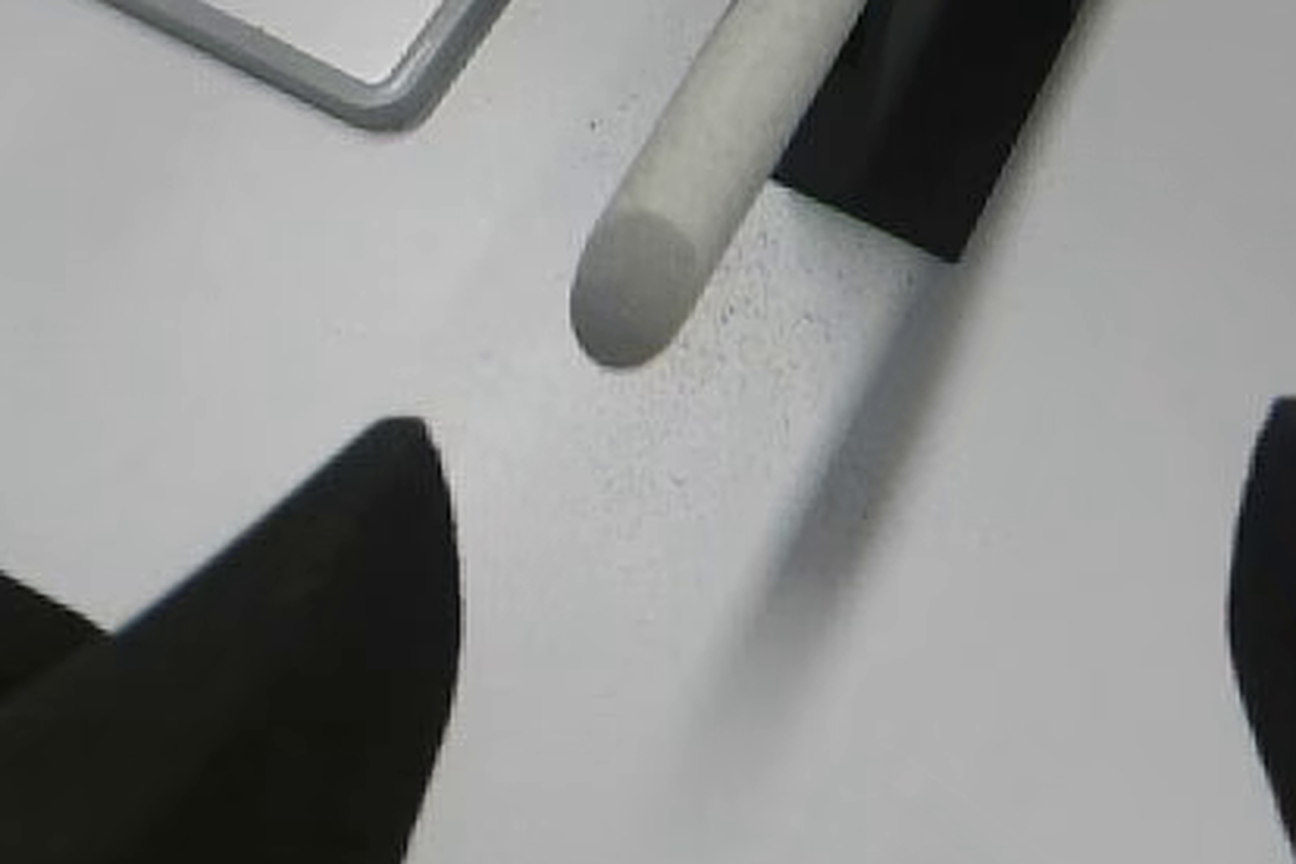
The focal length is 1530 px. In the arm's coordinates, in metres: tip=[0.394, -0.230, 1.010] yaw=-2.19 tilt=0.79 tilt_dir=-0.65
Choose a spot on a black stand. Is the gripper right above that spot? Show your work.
Black stand: at (912, 126)
Going straight down, the gripper lands at: (807, 707)
Offset right in the picture ≈ 0.026 m
Offset up in the picture ≈ 0.138 m
Picture right, in the arm's axes = (cos(yaw), sin(yaw)) = (cos(-2.19), sin(-2.19)) = (-0.580, -0.814)
Picture up, in the arm's axes = (-sin(yaw), cos(yaw)) = (0.814, -0.580)
Move = offset right × picture right + offset up × picture up = 0.026 × (-0.580, -0.814) + 0.138 × (0.814, -0.580) = (0.097, -0.101) m
Target = tip + move = (0.394, -0.230) + (0.097, -0.101) = (0.491, -0.331) m
Distance to move = √(0.097² + (-0.101)²) = 0.140 m
Lined up (within 0.02 m)? 0.140 ≥ 0.02, so no
